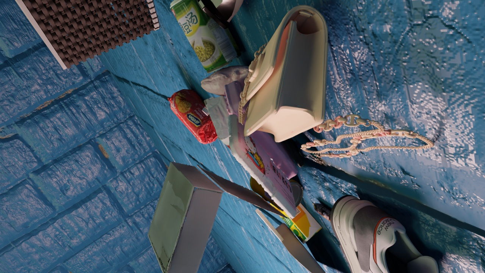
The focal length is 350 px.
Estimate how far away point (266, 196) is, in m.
0.694
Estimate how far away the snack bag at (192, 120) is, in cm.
90.9
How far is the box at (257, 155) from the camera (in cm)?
54.4
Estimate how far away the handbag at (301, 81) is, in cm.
41.8
